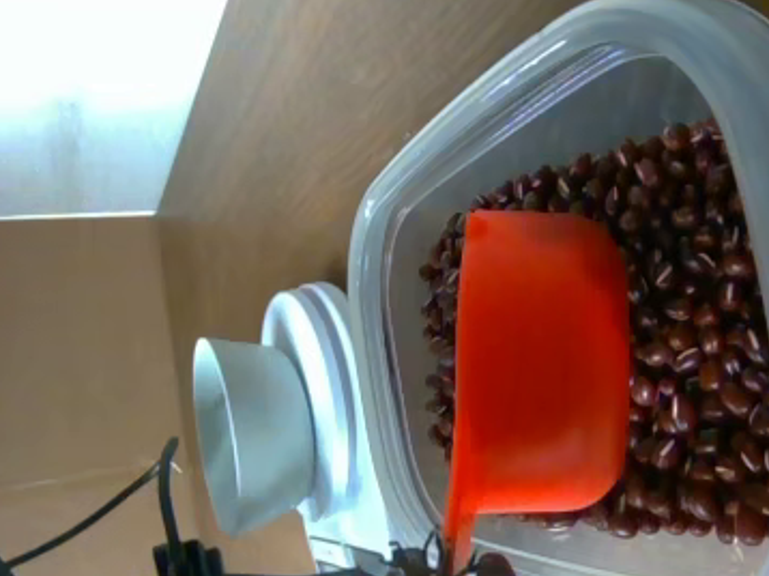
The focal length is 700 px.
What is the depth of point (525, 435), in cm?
11.8
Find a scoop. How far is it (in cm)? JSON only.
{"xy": [540, 437], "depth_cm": 11.9}
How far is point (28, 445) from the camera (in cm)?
104.8
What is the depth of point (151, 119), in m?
0.843
